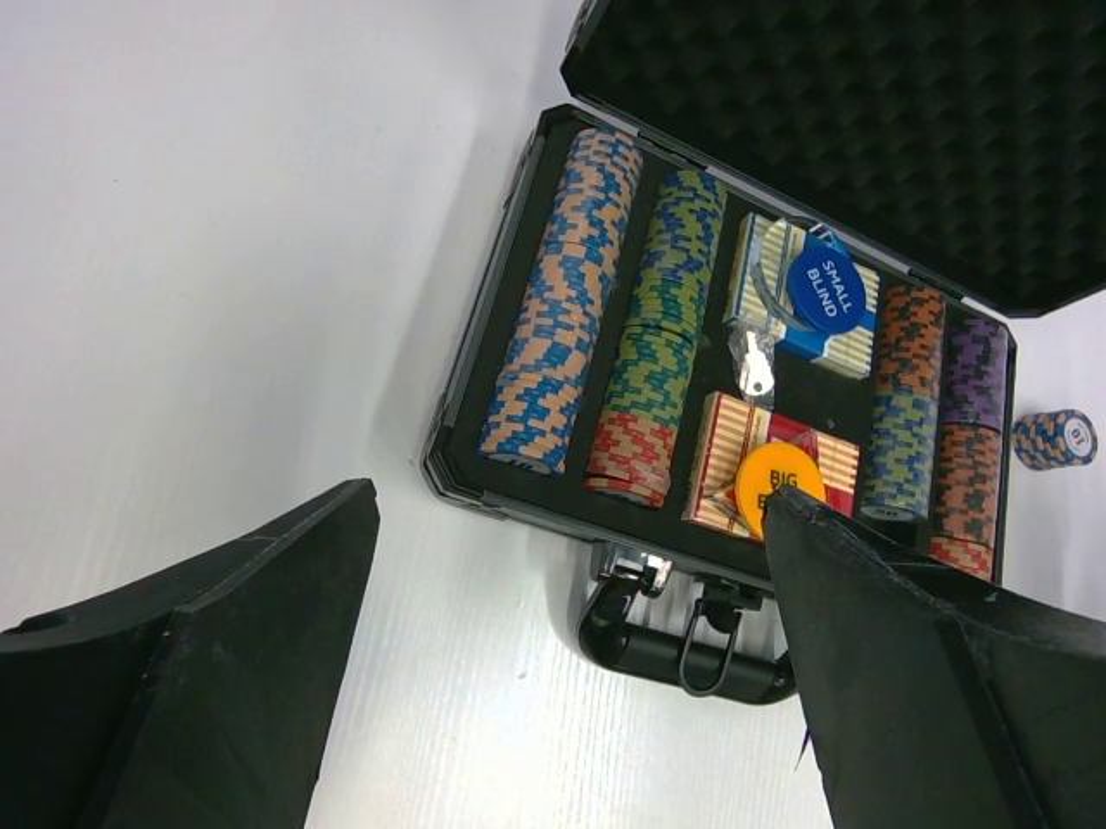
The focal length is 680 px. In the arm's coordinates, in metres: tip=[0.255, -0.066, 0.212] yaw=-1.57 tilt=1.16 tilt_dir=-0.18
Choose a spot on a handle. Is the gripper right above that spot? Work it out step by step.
Handle: pixel (619, 646)
Spot straight below the gripper: (421, 550)
Offset right in the picture ≈ 0.096 m
Offset up in the picture ≈ -0.045 m
Picture right, in the arm's axes = (cos(yaw), sin(yaw)) = (cos(-1.57), sin(-1.57)) = (0.001, -1.000)
Picture up, in the arm's axes = (-sin(yaw), cos(yaw)) = (1.000, 0.001)
Move = offset right × picture right + offset up × picture up = 0.096 × (0.001, -1.000) + (-0.045) × (1.000, 0.001) = (-0.045, -0.096) m
Target = tip + move = (0.255, -0.066) + (-0.045, -0.096) = (0.210, -0.162) m
Distance to move = √((-0.045)² + (-0.096)²) = 0.106 m
Lined up (within 0.02 m)? 0.106 ≥ 0.02, so no
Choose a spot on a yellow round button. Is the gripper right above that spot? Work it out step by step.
Yellow round button: pixel (773, 465)
Spot straight below the gripper: (421, 550)
Offset right in the picture ≈ 0.150 m
Offset up in the picture ≈ 0.039 m
Picture right, in the arm's axes = (cos(yaw), sin(yaw)) = (cos(-1.57), sin(-1.57)) = (0.001, -1.000)
Picture up, in the arm's axes = (-sin(yaw), cos(yaw)) = (1.000, 0.001)
Move = offset right × picture right + offset up × picture up = 0.150 × (0.001, -1.000) + 0.039 × (1.000, 0.001) = (0.039, -0.150) m
Target = tip + move = (0.255, -0.066) + (0.039, -0.150) = (0.294, -0.216) m
Distance to move = √(0.039² + (-0.150)²) = 0.155 m
Lined up (within 0.02 m)? 0.155 ≥ 0.02, so no
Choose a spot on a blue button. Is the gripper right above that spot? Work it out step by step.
Blue button: pixel (823, 280)
Spot straight below the gripper: (421, 550)
Offset right in the picture ≈ 0.188 m
Offset up in the picture ≈ 0.139 m
Picture right, in the arm's axes = (cos(yaw), sin(yaw)) = (cos(-1.57), sin(-1.57)) = (0.001, -1.000)
Picture up, in the arm's axes = (-sin(yaw), cos(yaw)) = (1.000, 0.001)
Move = offset right × picture right + offset up × picture up = 0.188 × (0.001, -1.000) + 0.139 × (1.000, 0.001) = (0.139, -0.188) m
Target = tip + move = (0.255, -0.066) + (0.139, -0.188) = (0.394, -0.254) m
Distance to move = √(0.139² + (-0.188)²) = 0.234 m
Lined up (within 0.02 m)? 0.234 ≥ 0.02, so no
